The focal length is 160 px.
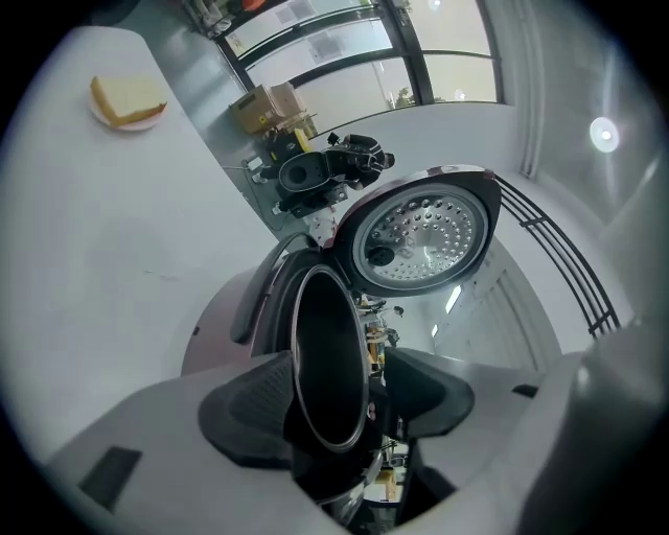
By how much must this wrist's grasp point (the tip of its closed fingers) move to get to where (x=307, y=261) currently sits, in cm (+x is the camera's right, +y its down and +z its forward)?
(-4.6, -6.6, 9.0)

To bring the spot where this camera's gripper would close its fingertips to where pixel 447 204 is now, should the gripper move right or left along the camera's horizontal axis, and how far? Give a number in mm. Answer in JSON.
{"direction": "right", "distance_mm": 145}

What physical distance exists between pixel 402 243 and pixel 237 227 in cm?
35.0

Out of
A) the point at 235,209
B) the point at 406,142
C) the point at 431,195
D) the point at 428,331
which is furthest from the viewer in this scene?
the point at 428,331

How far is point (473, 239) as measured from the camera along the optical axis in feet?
0.73

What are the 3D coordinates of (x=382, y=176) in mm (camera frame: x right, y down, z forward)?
(793, -1715, 2534)

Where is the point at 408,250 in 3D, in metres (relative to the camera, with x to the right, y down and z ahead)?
(0.122, -0.037, 0.260)

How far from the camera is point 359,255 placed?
261mm

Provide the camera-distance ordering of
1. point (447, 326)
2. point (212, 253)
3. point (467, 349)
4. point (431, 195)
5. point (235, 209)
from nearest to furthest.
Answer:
point (431, 195)
point (212, 253)
point (235, 209)
point (467, 349)
point (447, 326)

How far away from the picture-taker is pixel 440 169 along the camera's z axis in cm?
14.9

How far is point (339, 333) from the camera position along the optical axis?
29.1 cm

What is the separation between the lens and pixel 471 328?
2.50 m

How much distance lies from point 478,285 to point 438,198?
2592 mm

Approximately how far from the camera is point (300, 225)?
2.44 meters

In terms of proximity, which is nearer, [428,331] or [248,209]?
[248,209]

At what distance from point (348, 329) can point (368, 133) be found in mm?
2968

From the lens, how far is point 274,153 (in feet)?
6.34

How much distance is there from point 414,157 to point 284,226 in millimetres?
2470

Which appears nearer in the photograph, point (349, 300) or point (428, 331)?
point (349, 300)

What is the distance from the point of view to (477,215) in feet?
0.59

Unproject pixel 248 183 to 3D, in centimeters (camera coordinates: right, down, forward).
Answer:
(-94.9, -93.6, 142.1)

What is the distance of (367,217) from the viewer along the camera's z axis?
0.689 feet

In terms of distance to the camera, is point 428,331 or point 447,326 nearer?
point 447,326

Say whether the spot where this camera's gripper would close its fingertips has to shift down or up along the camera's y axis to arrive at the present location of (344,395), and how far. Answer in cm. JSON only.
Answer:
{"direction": "down", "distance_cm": 16.9}

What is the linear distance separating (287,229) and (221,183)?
183.2 cm

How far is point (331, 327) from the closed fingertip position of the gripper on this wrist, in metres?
0.19

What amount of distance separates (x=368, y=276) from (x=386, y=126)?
2943 mm
